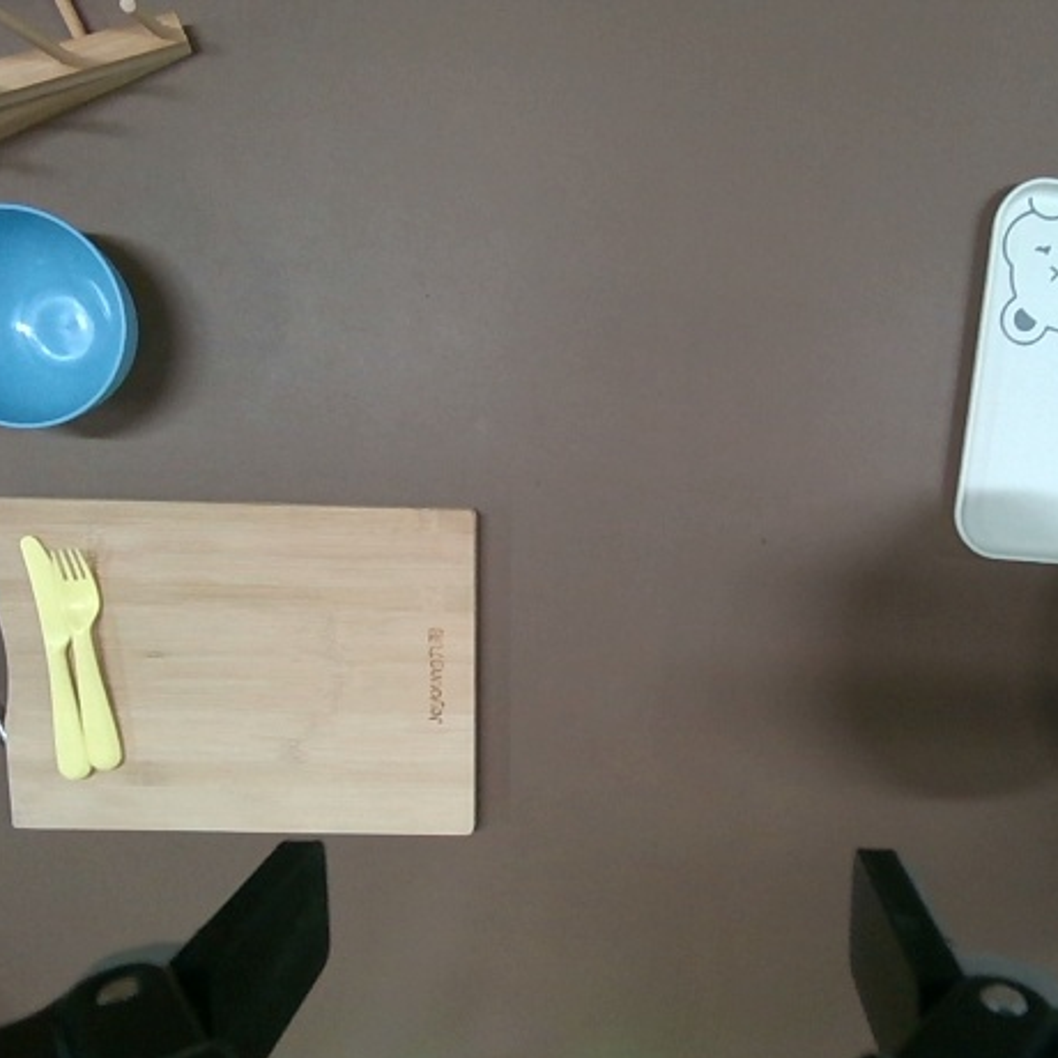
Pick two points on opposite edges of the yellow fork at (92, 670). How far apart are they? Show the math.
Real span ≈ 15.7 cm
Opposite edges: (70, 548), (110, 768)
Apparent span = sqrt((110 - 70)^2 + (768 - 548)^2) = 224 px
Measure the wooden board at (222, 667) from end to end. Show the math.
Real span ≈ 32.4 cm
Opposite edges: (8, 662), (475, 674)
Apparent span = sqrt((475 - 8)^2 + (674 - 662)^2) = 467 px
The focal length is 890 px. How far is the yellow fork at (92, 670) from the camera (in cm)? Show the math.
Depth = focal length * real span / apparent span = 890 * 15.7 / 224 = 62.4 cm
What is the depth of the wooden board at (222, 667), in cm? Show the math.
Depth = focal length * real span / apparent span = 890 * 32.4 / 467 = 61.7 cm
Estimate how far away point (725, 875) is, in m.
0.679
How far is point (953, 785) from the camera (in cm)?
67.9
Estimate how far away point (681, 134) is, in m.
0.602
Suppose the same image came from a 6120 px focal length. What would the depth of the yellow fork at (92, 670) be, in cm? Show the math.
Depth = focal length * real span / apparent span = 6120 * 15.7 / 224 = 428.9 cm
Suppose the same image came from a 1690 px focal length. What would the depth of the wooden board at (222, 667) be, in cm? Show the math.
Depth = focal length * real span / apparent span = 1690 * 32.4 / 467 = 117.3 cm
